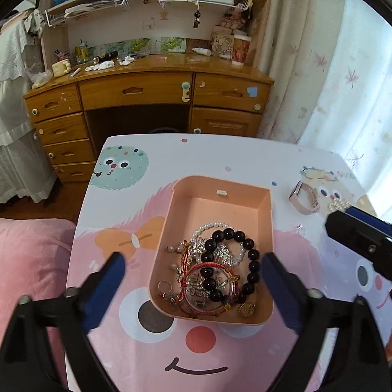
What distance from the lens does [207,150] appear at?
0.36 meters

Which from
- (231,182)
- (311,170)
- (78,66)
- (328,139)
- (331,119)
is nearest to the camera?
(231,182)

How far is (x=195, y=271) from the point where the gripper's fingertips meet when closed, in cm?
8.0

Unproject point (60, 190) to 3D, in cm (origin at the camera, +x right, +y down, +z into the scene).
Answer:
(-92.3, -4.5, 102.2)

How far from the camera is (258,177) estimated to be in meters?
0.33

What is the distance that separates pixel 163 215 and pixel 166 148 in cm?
15.2

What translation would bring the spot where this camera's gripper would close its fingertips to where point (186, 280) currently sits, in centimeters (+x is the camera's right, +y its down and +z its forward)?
(-0.6, 5.0, 5.8)

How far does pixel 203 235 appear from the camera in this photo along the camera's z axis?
0.24m

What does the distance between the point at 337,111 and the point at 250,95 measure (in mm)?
398

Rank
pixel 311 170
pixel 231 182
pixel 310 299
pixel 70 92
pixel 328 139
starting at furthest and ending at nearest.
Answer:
1. pixel 70 92
2. pixel 328 139
3. pixel 311 170
4. pixel 231 182
5. pixel 310 299

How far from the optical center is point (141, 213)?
25.7cm

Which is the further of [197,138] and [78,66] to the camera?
[78,66]

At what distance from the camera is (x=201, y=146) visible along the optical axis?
36.7 centimetres

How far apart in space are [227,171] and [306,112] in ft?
1.40

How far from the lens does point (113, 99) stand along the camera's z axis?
653mm

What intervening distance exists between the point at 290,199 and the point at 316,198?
0.06 meters

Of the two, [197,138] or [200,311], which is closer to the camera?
[200,311]

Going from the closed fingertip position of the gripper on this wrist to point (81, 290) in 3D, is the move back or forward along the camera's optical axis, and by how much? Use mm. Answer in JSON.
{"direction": "back", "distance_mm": 65}

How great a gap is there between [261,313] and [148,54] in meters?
1.15

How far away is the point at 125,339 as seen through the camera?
150mm

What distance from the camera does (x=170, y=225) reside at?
21.7 cm

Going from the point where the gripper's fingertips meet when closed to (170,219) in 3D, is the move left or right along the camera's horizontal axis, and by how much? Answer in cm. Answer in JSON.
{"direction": "left", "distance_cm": 2.6}

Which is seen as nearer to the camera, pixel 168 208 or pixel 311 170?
pixel 168 208

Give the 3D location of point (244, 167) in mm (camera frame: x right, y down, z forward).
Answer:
(92, -55, 341)

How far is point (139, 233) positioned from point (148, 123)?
717 mm

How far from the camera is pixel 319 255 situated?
23.7cm

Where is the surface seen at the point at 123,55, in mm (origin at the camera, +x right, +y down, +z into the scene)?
(-422, -850, 814)
